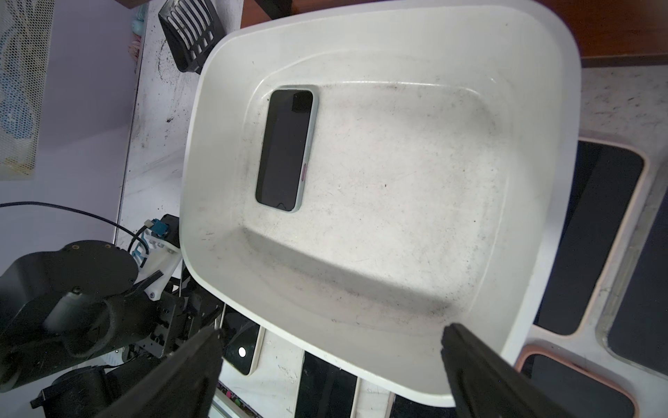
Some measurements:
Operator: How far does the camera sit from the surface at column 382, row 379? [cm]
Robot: approx. 18.6 cm
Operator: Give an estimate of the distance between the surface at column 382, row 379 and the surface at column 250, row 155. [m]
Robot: approx. 0.311 m
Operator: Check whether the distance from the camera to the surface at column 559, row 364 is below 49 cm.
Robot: yes
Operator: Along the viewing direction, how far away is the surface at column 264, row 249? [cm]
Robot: approx. 33.8 cm
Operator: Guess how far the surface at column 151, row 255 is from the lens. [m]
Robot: approx. 0.278 m
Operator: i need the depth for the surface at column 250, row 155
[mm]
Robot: approx. 359 mm
